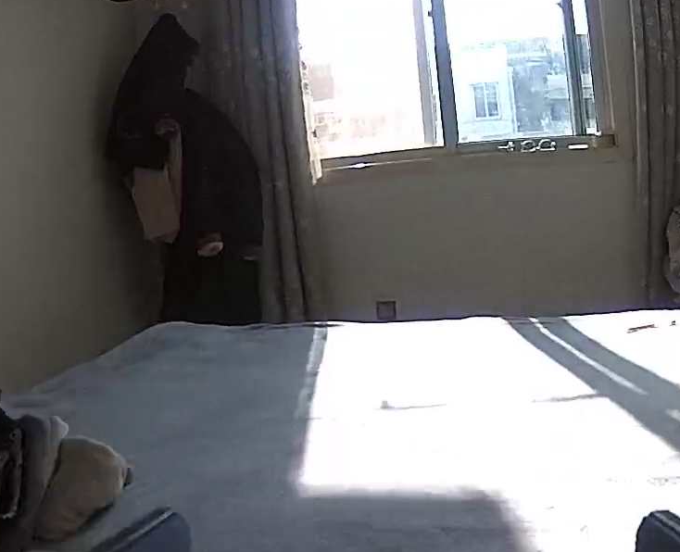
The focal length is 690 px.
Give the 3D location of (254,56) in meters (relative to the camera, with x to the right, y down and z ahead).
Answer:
(-0.375, -0.937, 2.834)

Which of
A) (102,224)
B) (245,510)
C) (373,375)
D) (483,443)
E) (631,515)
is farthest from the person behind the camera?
(102,224)

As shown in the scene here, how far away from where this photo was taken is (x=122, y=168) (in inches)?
107.27

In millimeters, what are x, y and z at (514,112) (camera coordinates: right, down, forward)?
(740, -719, 2875)

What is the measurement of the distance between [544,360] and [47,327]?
1717 millimetres

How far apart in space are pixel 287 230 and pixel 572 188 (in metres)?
1.18

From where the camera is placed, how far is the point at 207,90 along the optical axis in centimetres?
293.8

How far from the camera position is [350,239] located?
2.90 m

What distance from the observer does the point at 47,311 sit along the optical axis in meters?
2.29

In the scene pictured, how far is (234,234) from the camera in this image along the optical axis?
9.038 feet

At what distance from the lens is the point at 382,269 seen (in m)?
2.88

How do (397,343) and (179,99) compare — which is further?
(179,99)

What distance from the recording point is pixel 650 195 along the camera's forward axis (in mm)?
2453

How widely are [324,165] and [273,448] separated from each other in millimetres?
2047

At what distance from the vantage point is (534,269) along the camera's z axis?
2716 mm

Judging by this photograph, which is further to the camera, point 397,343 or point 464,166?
point 464,166

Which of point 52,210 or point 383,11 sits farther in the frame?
point 383,11

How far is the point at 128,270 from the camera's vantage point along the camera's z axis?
9.231 ft

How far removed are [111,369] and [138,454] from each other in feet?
2.14

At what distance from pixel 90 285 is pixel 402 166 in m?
1.34

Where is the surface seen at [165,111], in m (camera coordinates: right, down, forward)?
(-0.701, -0.661, 2.654)

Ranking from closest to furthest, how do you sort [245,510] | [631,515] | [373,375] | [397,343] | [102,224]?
[631,515] → [245,510] → [373,375] → [397,343] → [102,224]

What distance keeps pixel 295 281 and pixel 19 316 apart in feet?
3.82
